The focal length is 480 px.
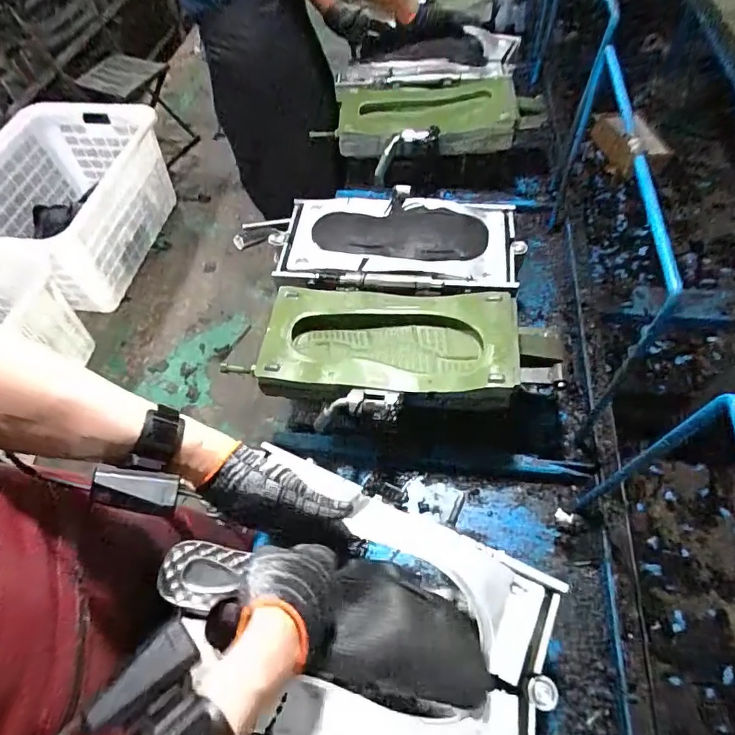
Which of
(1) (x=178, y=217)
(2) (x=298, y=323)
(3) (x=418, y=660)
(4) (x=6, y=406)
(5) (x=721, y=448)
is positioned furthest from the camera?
(1) (x=178, y=217)

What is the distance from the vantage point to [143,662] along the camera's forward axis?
0.313 metres

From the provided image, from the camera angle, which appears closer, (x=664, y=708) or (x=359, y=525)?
(x=359, y=525)

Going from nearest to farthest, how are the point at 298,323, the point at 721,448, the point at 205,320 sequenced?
the point at 298,323 < the point at 721,448 < the point at 205,320

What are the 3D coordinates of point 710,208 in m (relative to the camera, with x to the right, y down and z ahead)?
(1.433, -0.665, 2.026)

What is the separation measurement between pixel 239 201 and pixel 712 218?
2.084 m

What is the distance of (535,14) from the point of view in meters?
1.349

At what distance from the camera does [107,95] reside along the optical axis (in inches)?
86.06

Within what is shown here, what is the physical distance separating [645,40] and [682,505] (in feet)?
6.544

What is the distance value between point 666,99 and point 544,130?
5.667 feet

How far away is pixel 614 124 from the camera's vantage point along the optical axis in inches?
77.69

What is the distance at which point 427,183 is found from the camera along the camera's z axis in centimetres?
118.0

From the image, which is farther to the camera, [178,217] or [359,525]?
[178,217]

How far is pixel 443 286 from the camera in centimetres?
78.0

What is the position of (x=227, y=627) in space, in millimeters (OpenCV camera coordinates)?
(-120, 223, 414)

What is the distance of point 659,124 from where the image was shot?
7.188ft

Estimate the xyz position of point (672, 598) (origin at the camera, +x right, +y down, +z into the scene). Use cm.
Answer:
(83.8, 63.5, 133.3)

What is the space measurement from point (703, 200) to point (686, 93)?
18.97 inches

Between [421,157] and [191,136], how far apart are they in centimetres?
190.6

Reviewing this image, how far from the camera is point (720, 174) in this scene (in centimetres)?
200.1

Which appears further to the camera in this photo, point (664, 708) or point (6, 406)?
point (664, 708)

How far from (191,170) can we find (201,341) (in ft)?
4.069

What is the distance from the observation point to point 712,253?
2.008m
